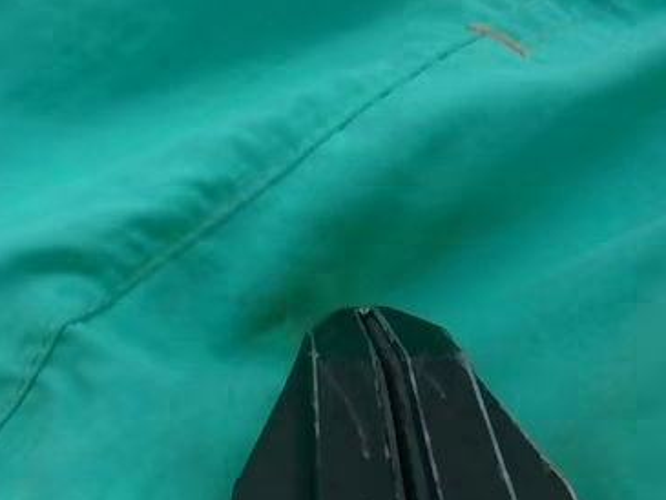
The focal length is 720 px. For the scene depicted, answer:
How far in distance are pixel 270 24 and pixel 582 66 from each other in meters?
0.047

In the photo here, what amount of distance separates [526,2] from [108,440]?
0.297ft

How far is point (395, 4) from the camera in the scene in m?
0.118

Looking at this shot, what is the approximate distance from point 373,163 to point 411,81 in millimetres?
17

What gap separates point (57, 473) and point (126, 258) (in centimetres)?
2.7

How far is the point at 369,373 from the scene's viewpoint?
73mm

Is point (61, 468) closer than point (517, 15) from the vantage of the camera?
Yes

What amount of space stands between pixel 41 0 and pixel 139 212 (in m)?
0.042

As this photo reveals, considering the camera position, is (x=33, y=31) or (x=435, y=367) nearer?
(x=435, y=367)

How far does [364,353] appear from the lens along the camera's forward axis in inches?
2.98

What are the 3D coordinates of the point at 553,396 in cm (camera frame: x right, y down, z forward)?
(2.7, 1.8, 8.9)

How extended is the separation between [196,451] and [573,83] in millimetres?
73

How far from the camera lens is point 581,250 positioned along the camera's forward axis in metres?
0.100

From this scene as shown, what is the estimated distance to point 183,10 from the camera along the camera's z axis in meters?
0.110

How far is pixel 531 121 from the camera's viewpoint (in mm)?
102

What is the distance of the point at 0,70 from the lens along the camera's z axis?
0.351 feet

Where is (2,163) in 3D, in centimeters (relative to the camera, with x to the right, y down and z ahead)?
(-4.9, -1.3, 10.3)

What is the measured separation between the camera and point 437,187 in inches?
3.89

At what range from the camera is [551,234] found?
0.333 feet

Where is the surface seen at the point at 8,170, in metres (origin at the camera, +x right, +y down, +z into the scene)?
(-0.048, -0.012, 0.102)
